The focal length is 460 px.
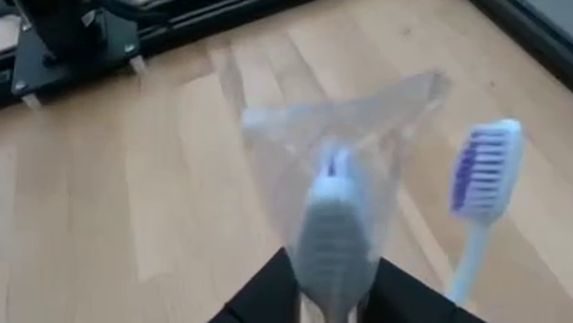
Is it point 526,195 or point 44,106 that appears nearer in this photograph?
point 526,195

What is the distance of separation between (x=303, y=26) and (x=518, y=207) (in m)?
0.260

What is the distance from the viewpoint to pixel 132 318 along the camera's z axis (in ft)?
0.926

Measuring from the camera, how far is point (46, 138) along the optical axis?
16.20 inches

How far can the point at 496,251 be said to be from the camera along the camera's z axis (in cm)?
26.8

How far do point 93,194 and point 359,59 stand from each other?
24.5 cm

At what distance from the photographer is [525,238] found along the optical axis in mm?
270

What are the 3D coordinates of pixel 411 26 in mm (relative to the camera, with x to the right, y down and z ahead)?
(112, -120, 419)

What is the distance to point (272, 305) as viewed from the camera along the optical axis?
7.4 cm

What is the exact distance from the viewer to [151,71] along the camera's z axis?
17.62 inches

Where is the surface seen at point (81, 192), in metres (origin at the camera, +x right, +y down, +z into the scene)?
(-0.161, 0.025, 0.361)

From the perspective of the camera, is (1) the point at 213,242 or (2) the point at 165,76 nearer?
(1) the point at 213,242

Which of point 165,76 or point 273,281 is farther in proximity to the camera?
point 165,76

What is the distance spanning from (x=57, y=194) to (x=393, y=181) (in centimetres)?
25.9

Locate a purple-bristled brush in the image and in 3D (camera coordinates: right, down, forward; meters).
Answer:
[481,179], at (0.062, 0.006, 0.145)

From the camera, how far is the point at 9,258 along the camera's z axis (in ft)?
1.087

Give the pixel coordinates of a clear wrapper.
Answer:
[331,242]

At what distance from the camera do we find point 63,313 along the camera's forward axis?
0.293 meters

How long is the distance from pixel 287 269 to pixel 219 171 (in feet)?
0.869
